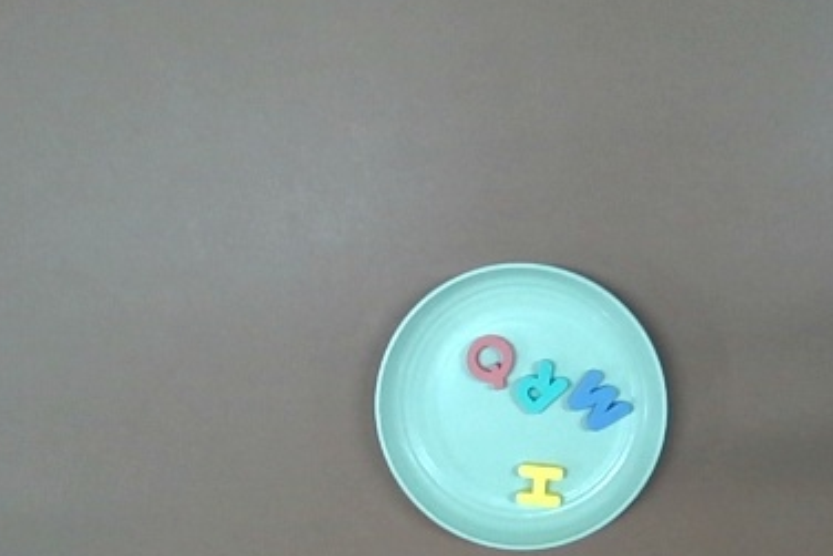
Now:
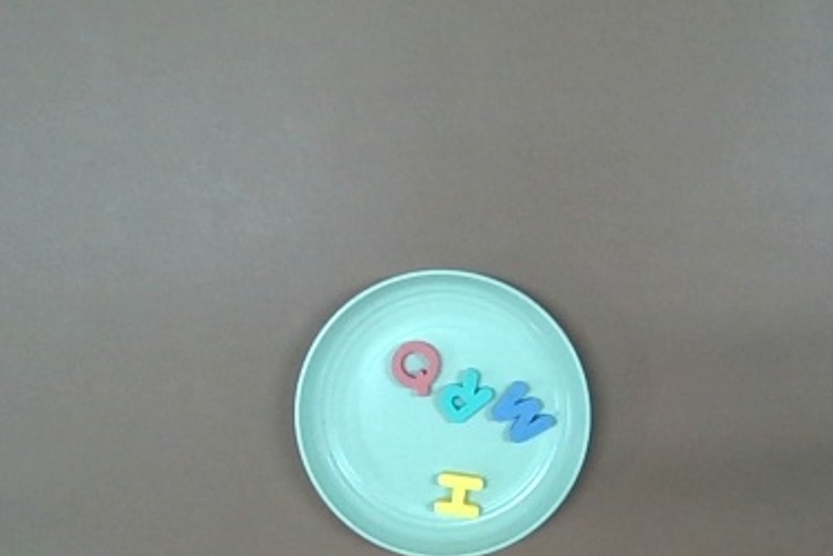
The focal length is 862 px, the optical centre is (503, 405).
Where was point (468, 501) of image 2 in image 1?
[549, 491]
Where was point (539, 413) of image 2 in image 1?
[615, 400]
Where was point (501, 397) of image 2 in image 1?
[577, 386]
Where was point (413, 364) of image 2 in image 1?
[487, 358]
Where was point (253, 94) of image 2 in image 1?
[320, 104]
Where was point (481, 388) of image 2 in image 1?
[556, 378]
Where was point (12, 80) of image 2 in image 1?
[97, 112]
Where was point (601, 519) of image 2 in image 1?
[684, 504]
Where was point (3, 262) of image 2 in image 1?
[98, 283]
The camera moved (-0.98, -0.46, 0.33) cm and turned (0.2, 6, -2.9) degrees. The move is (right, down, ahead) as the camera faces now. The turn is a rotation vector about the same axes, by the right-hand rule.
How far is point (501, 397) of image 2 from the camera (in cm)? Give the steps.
Match in image 1: (577, 386)
Lens distortion: small
Corrected for the turn = (577, 386) rotated by (-0.2, -6, 2.9) degrees = (487, 391)
Parallax in x = 487 − 501 = -14 px
Pixels from centre = 487 − 503 = -16 px
Depth = (focal length × move right − pixels from centre × move ahead) / parallax = (862 × (-0.98) − (-16) × 0.33) / (-14) = (-844.76 − (-5.28)) / (-14) = -839.48 / (-14) = 60.0 cm
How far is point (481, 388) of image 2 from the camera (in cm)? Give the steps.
Match in image 1: (556, 378)
Lens distortion: small
Corrected for the turn = (556, 378) rotated by (-0.2, -6, 2.9) degrees = (467, 381)
Parallax in x = 467 − 481 = -14 px
Pixels from centre = 467 − 503 = -36 px
Depth = (focal length × move right − pixels from centre × move ahead) / parallax = (862 × (-0.98) − (-36) × 0.33) / (-14) = (-844.76 − (-11.88)) / (-14) = -832.88 / (-14) = 59.5 cm
